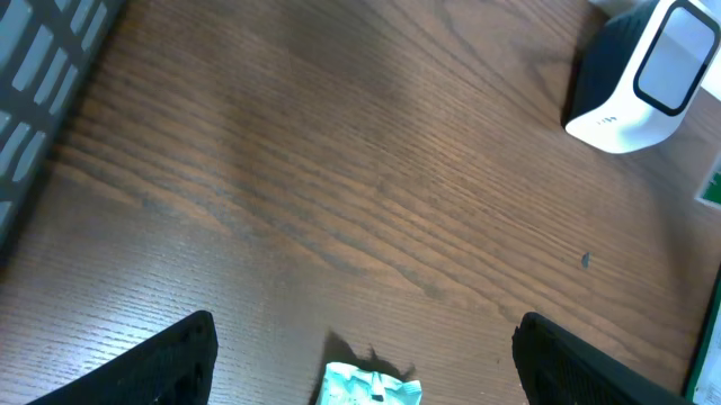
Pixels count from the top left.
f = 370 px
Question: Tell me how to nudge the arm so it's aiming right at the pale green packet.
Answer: 0.6 cm to the left; 16.2 cm down

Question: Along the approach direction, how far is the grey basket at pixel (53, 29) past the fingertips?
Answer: 9.4 cm

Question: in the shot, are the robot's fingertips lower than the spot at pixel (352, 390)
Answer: no

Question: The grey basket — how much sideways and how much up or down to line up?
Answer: 12.6 cm to the left; 7.1 cm up

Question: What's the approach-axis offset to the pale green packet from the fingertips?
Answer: 10.7 cm

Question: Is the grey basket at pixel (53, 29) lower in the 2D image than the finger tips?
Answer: no

